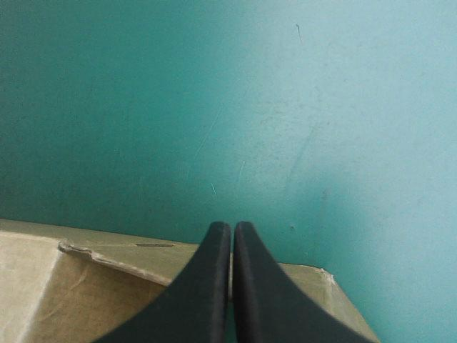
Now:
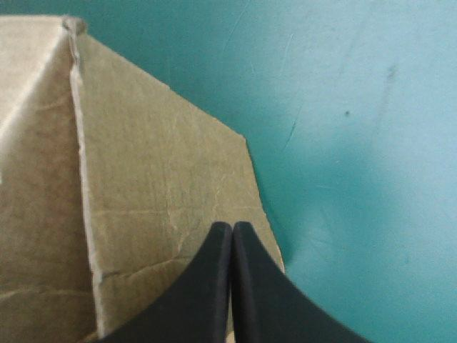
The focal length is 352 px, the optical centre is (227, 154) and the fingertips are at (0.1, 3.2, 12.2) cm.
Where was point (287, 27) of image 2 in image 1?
[240, 155]
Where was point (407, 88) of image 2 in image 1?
[337, 208]
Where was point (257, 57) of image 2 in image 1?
[216, 179]
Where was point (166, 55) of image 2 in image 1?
[139, 175]
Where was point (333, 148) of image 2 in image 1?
[282, 258]
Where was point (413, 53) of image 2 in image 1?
[340, 180]
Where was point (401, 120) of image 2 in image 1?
[335, 234]
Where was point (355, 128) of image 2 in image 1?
[299, 240]
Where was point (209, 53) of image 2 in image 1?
[176, 175]
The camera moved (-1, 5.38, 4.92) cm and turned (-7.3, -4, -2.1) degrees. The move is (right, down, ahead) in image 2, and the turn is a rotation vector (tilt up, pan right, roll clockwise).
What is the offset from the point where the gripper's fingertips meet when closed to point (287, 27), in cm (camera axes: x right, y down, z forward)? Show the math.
Match in image 1: (240, 155)
Lens distortion: small
Corrected for the turn = (240, 155) rotated by (7.3, 4, 2.1) degrees = (266, 111)
Disparity in y = 111 - 27 = 84 px
Pixels from centre = 111 - 154 = -43 px
Depth = (focal length * move down - pixels from centre * move ahead) / disparity = (352 * 5.38 - (-43) * 4.92) / 84 = (1893.76 - (-211.56)) / 84 = 2105.32 / 84 = 25.1 cm
Right of the camera = (x - centre x) * depth / focal length = (287 - 227) * 25.1 / 352 = 4.3 cm
Down from the camera = (y - centre y) * depth / focal length = (27 - 154) * 25.1 / 352 = -9.1 cm
From the fingertips = (right, down, depth) - fingertips = (4.3, -9.1, 25.1) - (0.1, 3.2, 12.2) = (4.2, -12.3, 12.9) cm
Would closing now pinch that exact spot? no
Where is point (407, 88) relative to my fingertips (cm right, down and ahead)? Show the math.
Match in image 1: (337, 208)
Lens distortion: small
Corrected for the turn = (337, 208) rotated by (7.3, 4, 2.1) degrees = (362, 168)
Disparity in y = 168 - 88 = 80 px
Pixels from centre = 168 - 154 = 14 px
Depth = (focal length * move down - pixels from centre * move ahead) / disparity = (352 * 5.38 - 14 * 4.92) / 80 = (1893.76 - 68.88) / 80 = 1824.88 / 80 = 22.8 cm
Right of the camera ~ 11.5 cm
Down from the camera ~ -4.3 cm
From the fingertips = (right, down, depth) - fingertips = (11.5, -4.3, 22.8) - (0.1, 3.2, 12.2) = (11.4, -7.5, 10.6) cm
Would closing now pinch that exact spot? no
